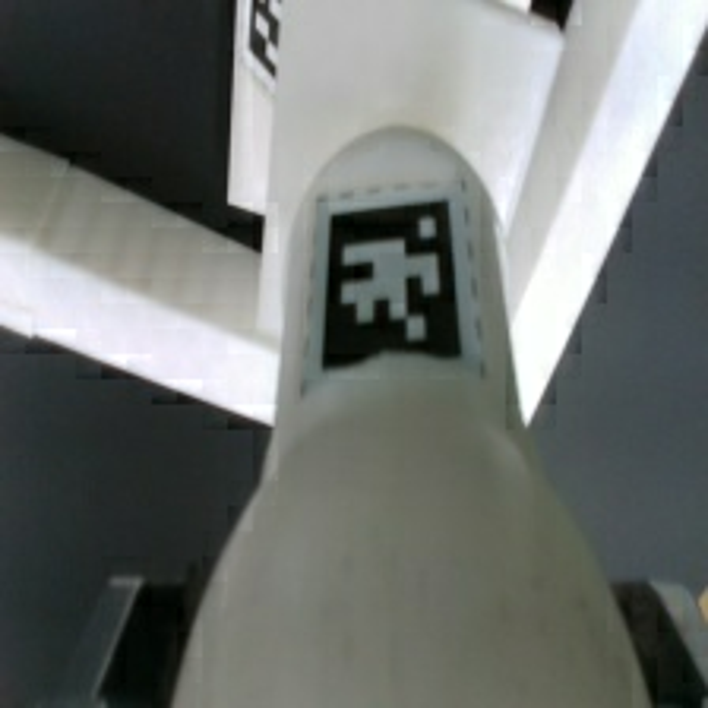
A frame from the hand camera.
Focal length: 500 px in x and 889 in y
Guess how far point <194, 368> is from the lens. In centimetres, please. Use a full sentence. From the viewpoint of this photo, point <194, 368> is 17.4 cm away.
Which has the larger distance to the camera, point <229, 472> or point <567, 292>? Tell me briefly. For point <229, 472> versus point <567, 292>, the deeper object is point <229, 472>.
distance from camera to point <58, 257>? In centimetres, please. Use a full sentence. From the viewpoint of this photo, point <58, 257> is 15.6 cm away.
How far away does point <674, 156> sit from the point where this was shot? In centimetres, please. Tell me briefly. The distance from the camera to point <674, 156> is 18.1 cm.
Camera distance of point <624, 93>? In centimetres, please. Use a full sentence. From where the picture was taken, point <624, 93> is about 13.9 cm away.
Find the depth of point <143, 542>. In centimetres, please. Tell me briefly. The camera is separated from point <143, 542> by 25.4 cm.
